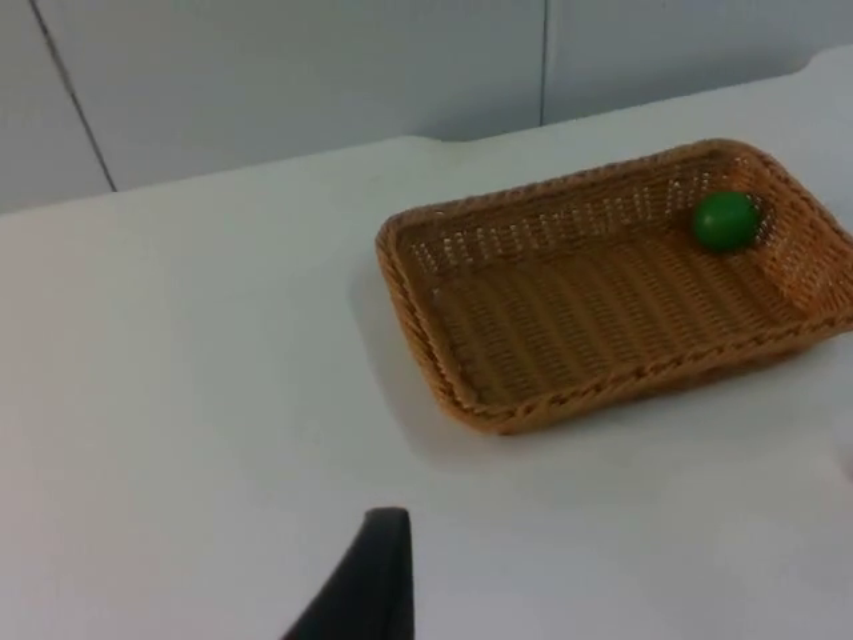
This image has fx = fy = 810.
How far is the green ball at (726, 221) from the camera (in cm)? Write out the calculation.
Actual size ≈ 4.3 cm
Edge pixels: (726, 192), (726, 251)
Apparent size = 251 - 192 = 59 px
Depth = focal length × actual size / apparent size = 810 × 4.3 / 59 = 59.0 cm
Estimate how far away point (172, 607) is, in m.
0.463
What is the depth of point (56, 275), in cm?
66.7
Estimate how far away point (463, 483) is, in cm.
51.0
